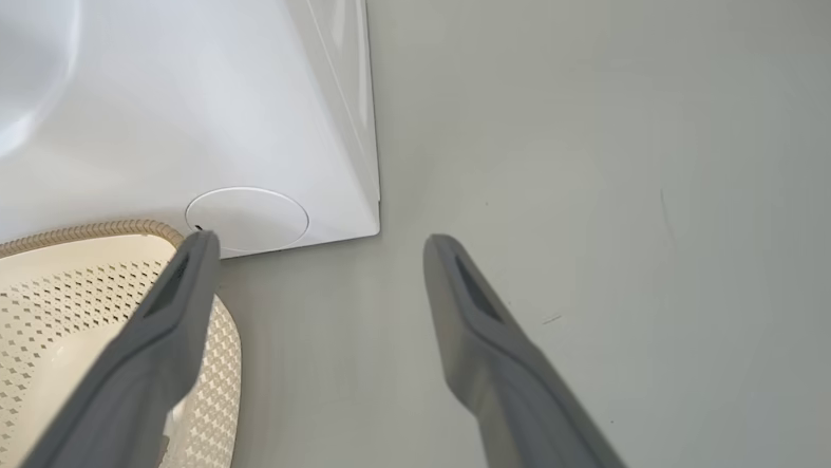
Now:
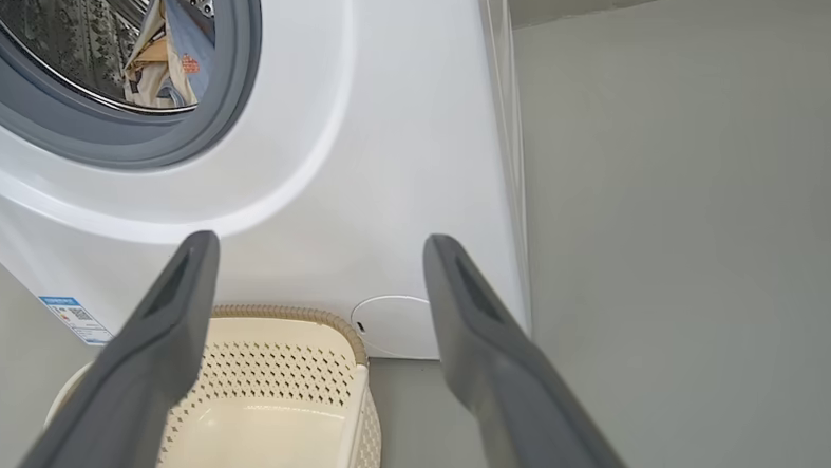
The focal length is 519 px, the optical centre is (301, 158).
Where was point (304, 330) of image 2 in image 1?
[134, 244]
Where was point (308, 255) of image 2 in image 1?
[109, 161]
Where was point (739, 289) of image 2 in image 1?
[571, 127]
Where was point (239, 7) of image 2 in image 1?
out of view
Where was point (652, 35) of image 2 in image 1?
out of view
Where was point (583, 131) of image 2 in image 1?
out of view
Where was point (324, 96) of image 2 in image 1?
out of view
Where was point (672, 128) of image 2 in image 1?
out of view
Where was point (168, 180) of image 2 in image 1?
out of view
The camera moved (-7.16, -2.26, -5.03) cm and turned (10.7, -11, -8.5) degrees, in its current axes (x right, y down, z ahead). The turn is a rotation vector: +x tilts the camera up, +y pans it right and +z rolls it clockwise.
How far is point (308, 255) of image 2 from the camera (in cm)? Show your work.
In image 1: (109, 161)
Lens distortion: small
Corrected for the turn = (109, 161) rotated by (-10.7, 11, 8.5) degrees = (209, 236)
Disparity in x = 209 − 308 = -99 px
Pixels from centre = 209 − 301 = -92 px
Depth = (focal length × move right − pixels from centre × move ahead) ÷ disparity = (519 × (-7.16) − (-92) × (-5.03)) ÷ (-99) = (-3716.04 − 462.76) ÷ (-99) = -4178.8 ÷ (-99) = 42.2 cm
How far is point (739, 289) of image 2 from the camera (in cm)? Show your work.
In image 1: (571, 127)
Lens distortion: too large to triangulate
Depth ≈ 43.8 cm
